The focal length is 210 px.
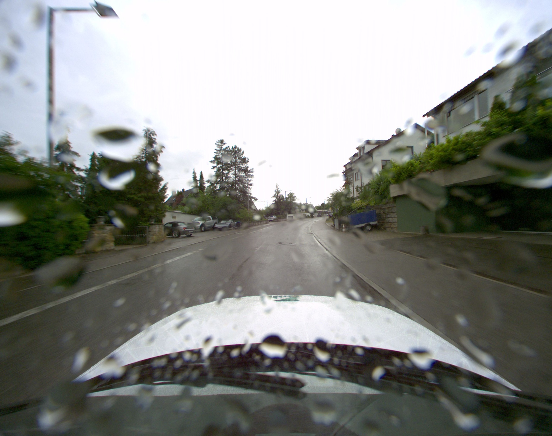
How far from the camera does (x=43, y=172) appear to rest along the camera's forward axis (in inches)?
200

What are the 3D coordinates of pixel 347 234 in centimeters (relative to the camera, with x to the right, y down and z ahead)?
(533, 136, 1641)

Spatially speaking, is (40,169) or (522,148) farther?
(522,148)

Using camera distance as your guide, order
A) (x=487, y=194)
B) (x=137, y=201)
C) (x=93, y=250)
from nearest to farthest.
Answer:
(x=93, y=250) → (x=487, y=194) → (x=137, y=201)

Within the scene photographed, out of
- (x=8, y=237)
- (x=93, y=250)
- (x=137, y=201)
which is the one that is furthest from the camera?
(x=137, y=201)

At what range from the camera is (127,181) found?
606 inches

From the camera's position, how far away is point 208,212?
100 ft

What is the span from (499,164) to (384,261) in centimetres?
613

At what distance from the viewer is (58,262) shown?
6.38m

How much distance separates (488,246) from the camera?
6.95 metres

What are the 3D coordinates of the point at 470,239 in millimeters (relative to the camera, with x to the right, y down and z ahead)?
(7942, 945, 8601)

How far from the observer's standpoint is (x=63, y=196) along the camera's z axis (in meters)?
5.76

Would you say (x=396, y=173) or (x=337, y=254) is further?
(x=396, y=173)

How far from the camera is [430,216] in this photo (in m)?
11.9

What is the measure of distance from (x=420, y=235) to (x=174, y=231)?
55.4 feet

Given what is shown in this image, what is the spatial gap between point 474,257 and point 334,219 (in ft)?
55.6

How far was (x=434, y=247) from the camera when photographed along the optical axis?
7909 millimetres

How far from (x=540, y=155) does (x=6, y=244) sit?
50.2 ft

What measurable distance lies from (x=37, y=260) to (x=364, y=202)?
74.4 ft

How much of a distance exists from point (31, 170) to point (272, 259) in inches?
269

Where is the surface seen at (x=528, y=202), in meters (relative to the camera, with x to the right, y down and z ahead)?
(11.24, -0.62, 9.34)

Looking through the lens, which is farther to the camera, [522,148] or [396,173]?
[396,173]

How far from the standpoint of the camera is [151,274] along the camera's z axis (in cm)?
581
